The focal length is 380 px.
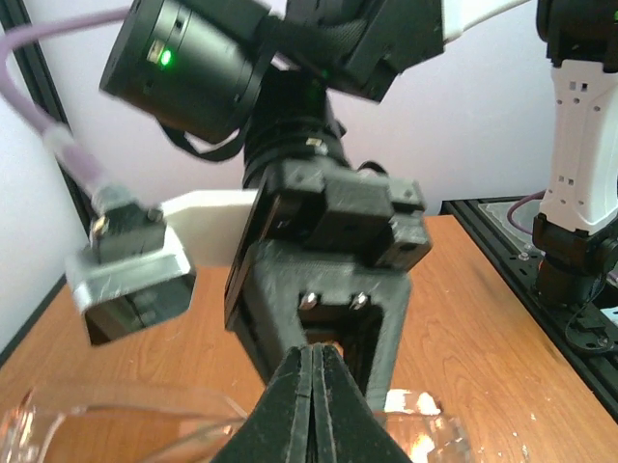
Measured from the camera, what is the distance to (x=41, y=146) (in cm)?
64.0

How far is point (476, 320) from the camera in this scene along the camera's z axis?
20.01 inches

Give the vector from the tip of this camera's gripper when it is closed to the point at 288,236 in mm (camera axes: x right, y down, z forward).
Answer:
(-8, -33, 54)

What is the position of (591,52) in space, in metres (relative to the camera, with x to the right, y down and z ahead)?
(0.244, -0.154, 0.320)

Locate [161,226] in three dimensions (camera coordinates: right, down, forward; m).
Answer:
(-0.052, -0.002, 0.135)

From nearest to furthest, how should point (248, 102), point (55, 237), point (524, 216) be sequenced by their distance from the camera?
point (248, 102), point (55, 237), point (524, 216)

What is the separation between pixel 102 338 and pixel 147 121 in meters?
0.62

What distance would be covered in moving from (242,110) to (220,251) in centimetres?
6.9

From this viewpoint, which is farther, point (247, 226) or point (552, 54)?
point (552, 54)

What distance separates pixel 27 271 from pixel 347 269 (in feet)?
2.07

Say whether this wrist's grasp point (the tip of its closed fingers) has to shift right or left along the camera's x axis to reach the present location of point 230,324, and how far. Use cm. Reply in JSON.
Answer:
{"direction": "left", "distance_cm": 3.6}

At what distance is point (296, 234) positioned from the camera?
0.487 ft

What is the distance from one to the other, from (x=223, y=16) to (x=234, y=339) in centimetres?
41.5

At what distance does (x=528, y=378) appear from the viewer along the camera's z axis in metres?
0.43

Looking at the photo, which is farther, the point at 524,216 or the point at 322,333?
the point at 524,216

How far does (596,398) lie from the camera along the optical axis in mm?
402

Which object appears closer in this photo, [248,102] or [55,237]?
[248,102]

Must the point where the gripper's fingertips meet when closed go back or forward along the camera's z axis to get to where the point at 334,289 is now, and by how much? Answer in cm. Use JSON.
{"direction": "forward", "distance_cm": 4.9}

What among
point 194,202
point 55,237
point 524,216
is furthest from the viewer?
point 524,216

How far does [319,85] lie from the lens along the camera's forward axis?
0.21 m

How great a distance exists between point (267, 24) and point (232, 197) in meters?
0.09

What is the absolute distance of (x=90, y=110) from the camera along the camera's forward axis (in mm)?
666

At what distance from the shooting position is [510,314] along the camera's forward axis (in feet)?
1.69

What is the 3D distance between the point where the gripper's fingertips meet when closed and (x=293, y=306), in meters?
0.04

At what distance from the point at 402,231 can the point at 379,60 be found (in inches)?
3.71

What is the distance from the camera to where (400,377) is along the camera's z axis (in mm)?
438

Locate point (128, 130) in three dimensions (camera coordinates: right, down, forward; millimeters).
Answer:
(-324, -187, 688)
